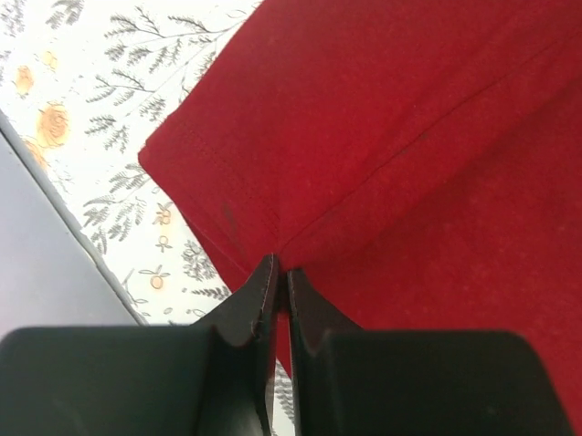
<question>Is the surface at (572, 304) set back farther from the camera than the surface at (235, 51)? (yes/no)</question>
<answer>No</answer>
<question>Guess how far the surface at (566, 393) is from the lens. Round it. Don't use digits.</question>
<answer>Six inches</answer>
<question>the depth at the surface at (224, 80)? Round it. Don't use digits.</question>
<answer>Seven inches</answer>
<question>Now find how far the surface at (134, 22) is from the surface at (235, 51). Round it. Don't use digits.</question>
<answer>Three inches</answer>
<question>which is deeper the surface at (134, 22) or the surface at (371, 27)</question>
<answer>The surface at (134, 22)</answer>
<question>What's the distance between the surface at (224, 80) and the surface at (572, 304)? Round it. Don't use digits.</question>
<answer>Seven inches</answer>
